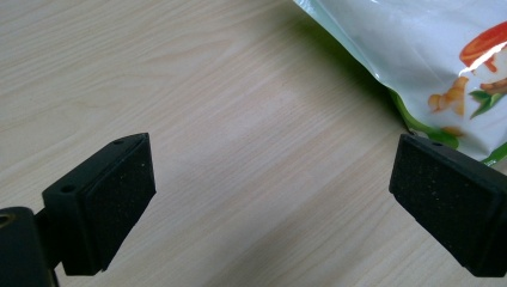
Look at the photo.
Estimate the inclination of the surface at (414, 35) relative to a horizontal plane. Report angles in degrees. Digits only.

25

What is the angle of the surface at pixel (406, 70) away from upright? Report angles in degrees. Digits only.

30

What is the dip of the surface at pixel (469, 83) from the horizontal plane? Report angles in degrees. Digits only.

36

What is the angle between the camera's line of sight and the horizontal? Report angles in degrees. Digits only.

64

